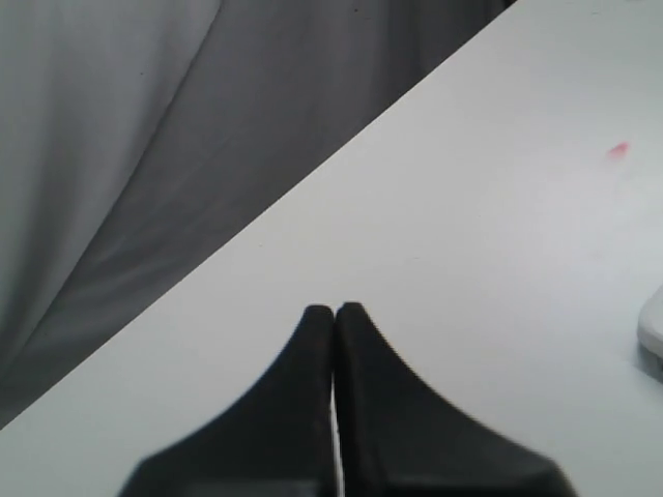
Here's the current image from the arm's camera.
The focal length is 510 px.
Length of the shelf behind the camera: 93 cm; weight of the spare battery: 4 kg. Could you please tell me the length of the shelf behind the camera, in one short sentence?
The shelf behind the camera is 93 cm long.

how far away is the spot at (653, 320) from the camera in this shot
(in cm)
34.5 centimetres

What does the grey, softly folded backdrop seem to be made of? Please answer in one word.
Fabric

Is the spot at (653, 320) left or right of the gripper, and by how much? (in cm)
right: 21.5 centimetres

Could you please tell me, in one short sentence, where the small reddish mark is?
The small reddish mark is on the white surface.

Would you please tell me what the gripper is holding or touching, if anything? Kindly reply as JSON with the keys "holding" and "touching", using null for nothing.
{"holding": null, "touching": null}

